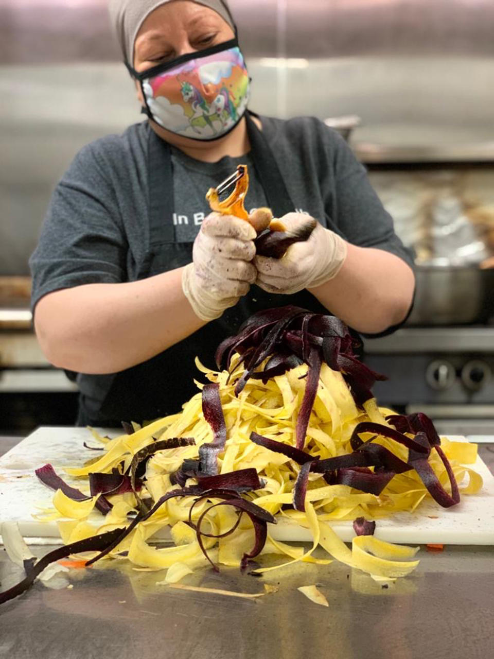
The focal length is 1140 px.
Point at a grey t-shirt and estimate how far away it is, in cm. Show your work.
Position in the image: (120, 201)
Edge pixels: (43, 225), (365, 174)
Size in the image = √((365 - 43)² + (225 - 174)²) = 326 px
Physical size ≈ 47.1 cm
Distance = focal length · physical size / size in the image = 1140 · 47.1 / 326 = 164.7 cm
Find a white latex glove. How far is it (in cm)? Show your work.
Position in the image: (220, 265)
Edge pixels: (203, 319), (233, 217)
Size in the image = √((233 - 203)² + (319 - 217)²) = 106 px
Physical size ≈ 12.1 cm
Distance = focal length · physical size / size in the image = 1140 · 12.1 / 106 = 130.1 cm
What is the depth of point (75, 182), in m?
1.617
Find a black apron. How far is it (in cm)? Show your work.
Position in the image: (166, 256)
Edge pixels: (119, 424), (256, 126)
Size in the image = √((256 - 119)² + (424 - 126)²) = 328 px
Physical size ≈ 47.4 cm
Distance = focal length · physical size / size in the image = 1140 · 47.4 / 328 = 164.7 cm
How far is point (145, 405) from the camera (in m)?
1.654
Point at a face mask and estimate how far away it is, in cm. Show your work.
Position in the image: (198, 92)
Edge pixels: (145, 105), (248, 79)
Size in the image = √((248 - 145)² + (105 - 79)²) = 106 px
Physical size ≈ 14.7 cm
Distance = focal length · physical size / size in the image = 1140 · 14.7 / 106 = 158.1 cm
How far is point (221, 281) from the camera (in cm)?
129.5
